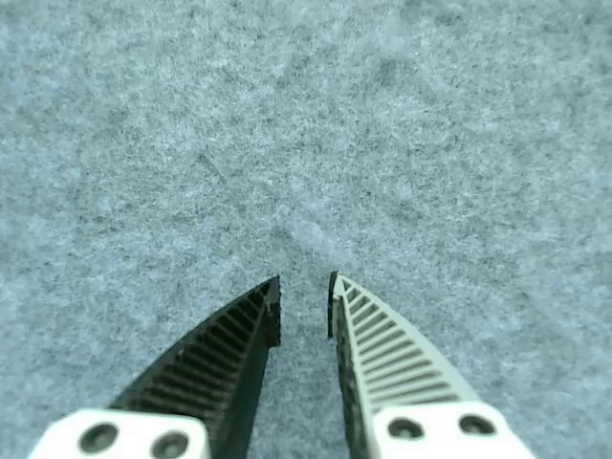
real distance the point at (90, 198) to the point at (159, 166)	2 centimeters
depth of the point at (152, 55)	13 centimeters
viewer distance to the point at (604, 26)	13 centimeters
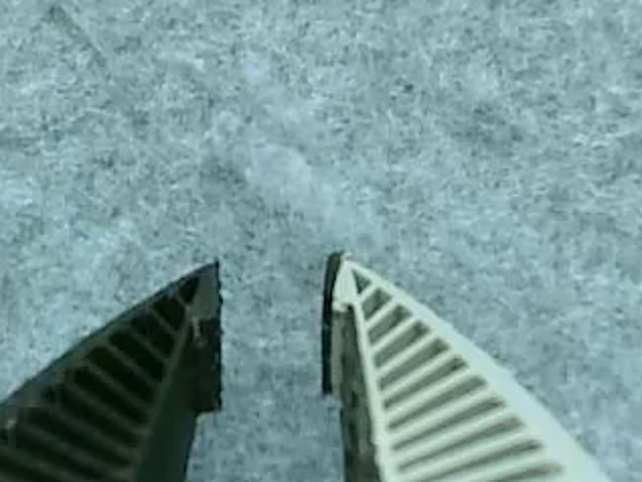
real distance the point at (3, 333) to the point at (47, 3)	5 centimeters
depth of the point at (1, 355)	13 centimeters
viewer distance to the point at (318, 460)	13 centimeters
